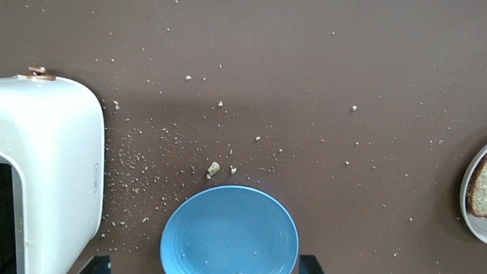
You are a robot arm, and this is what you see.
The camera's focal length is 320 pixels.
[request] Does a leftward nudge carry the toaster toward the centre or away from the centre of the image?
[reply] away from the centre
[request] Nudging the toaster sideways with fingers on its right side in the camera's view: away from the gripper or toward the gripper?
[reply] away from the gripper
